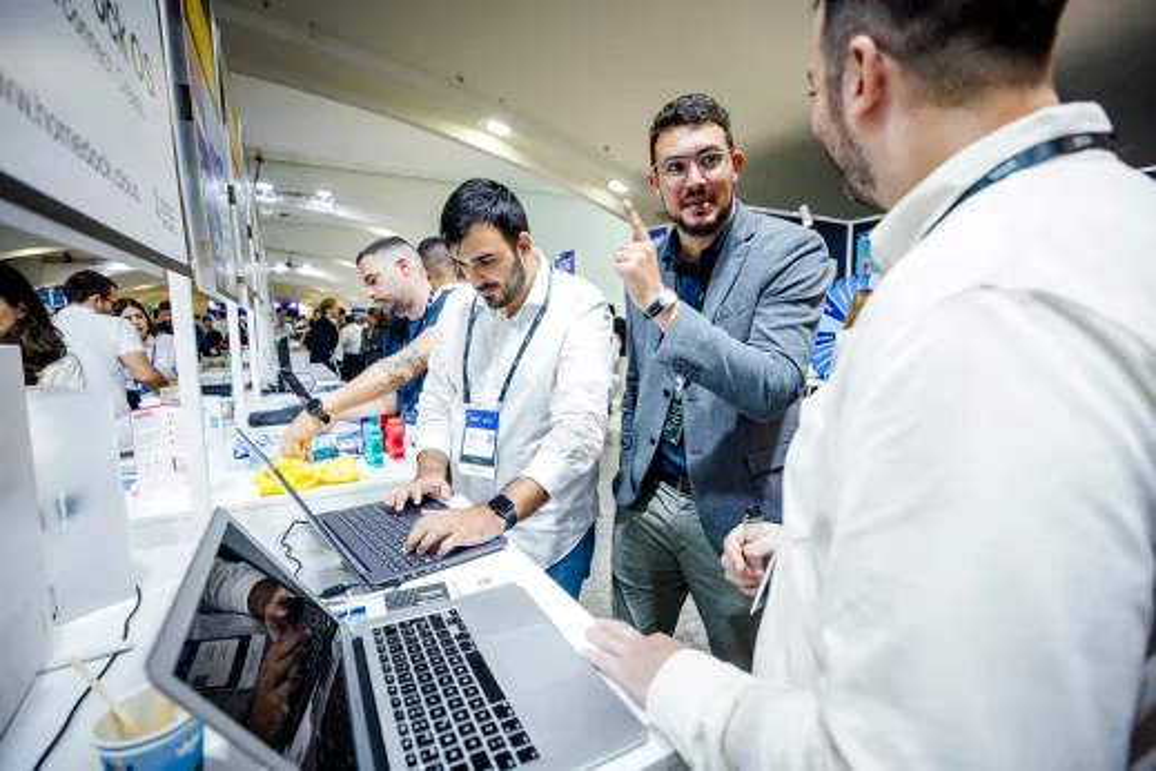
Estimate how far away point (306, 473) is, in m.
1.440
